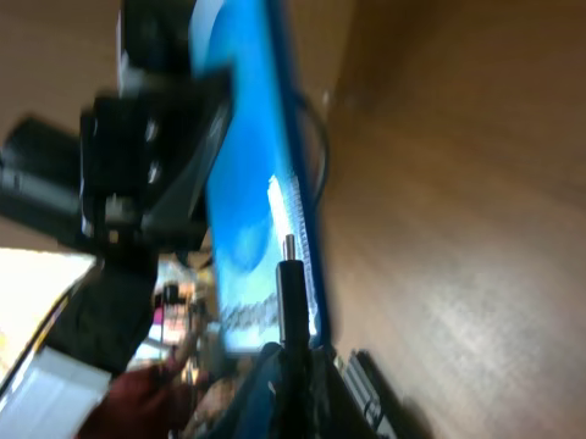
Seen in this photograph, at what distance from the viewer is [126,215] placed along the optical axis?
0.199 m

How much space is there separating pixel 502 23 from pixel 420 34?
0.469 ft

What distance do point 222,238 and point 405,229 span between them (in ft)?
1.326

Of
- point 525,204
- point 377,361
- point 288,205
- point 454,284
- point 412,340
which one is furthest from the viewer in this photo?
point 377,361

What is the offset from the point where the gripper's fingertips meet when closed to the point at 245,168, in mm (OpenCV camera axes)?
(-18, -52, 41)

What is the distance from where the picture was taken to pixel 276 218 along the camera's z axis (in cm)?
11.6

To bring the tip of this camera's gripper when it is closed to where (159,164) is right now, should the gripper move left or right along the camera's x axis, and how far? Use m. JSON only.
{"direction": "left", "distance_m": 0.063}

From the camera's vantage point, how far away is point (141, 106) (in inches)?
7.45

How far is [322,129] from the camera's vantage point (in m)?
0.811

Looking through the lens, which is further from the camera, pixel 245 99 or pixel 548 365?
pixel 548 365

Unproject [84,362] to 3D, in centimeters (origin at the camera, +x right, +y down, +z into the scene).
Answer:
(-13.5, 9.3, 25.9)

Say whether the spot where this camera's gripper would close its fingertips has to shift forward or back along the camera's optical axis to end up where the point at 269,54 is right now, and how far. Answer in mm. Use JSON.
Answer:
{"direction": "forward", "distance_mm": 24}

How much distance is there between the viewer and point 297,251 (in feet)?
0.347

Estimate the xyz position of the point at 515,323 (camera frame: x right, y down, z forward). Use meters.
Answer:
(0.203, 0.095, 0.353)

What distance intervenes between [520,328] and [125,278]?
331 mm

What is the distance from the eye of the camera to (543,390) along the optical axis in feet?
1.057

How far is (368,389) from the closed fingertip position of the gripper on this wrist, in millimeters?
492

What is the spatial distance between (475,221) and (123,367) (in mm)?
350

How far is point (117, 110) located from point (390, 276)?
1.427 ft

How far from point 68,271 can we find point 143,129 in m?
2.217

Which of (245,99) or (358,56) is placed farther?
(358,56)

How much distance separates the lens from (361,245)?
0.625m

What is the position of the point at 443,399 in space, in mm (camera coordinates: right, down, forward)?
(166, 198, 430)

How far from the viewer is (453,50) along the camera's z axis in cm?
46.2

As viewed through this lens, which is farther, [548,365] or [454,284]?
[454,284]

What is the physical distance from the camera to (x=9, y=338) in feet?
6.915

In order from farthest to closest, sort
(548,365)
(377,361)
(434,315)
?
(377,361)
(434,315)
(548,365)
